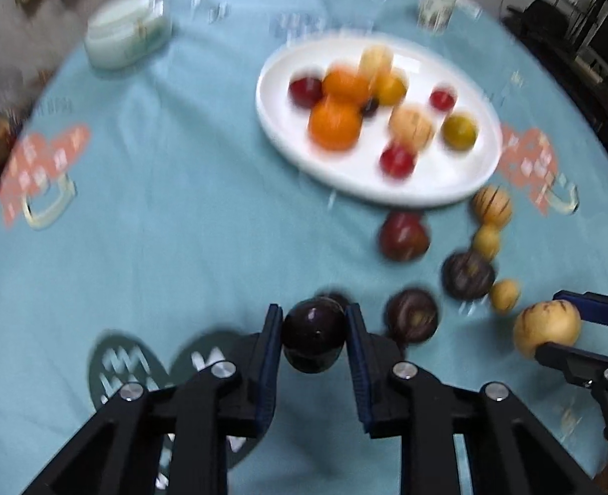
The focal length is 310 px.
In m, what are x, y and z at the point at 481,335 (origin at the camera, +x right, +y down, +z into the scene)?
(0.141, 0.072, 0.209)

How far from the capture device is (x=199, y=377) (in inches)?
2.99

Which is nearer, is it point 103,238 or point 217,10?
point 103,238

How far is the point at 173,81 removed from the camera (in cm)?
30.2

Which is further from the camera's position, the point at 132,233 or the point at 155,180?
the point at 155,180

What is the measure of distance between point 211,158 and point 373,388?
0.792ft

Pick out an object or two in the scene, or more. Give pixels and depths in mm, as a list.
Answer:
- blue tablecloth [152, 226]: 230 mm
- dark plum [313, 334]: 107 mm

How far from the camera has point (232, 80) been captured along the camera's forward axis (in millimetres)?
309

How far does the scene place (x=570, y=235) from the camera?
253mm

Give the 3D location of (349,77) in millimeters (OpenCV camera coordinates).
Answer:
(39, -146, 234)

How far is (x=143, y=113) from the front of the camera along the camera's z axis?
0.28 m

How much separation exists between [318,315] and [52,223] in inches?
10.90

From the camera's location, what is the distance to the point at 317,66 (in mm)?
310

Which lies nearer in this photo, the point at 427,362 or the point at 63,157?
the point at 427,362

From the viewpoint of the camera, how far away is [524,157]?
289mm

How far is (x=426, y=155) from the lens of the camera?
0.887 feet

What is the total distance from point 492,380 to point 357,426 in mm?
114

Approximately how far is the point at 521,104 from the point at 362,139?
288mm
